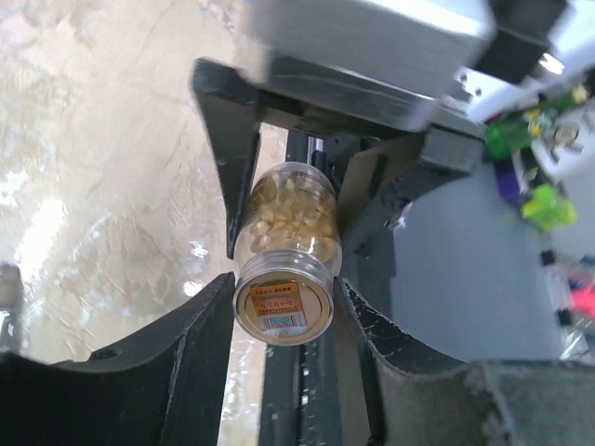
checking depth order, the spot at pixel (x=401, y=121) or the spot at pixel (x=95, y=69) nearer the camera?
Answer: spot at pixel (x=401, y=121)
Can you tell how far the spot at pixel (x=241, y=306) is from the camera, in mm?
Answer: 106
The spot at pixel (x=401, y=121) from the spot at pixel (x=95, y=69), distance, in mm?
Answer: 368
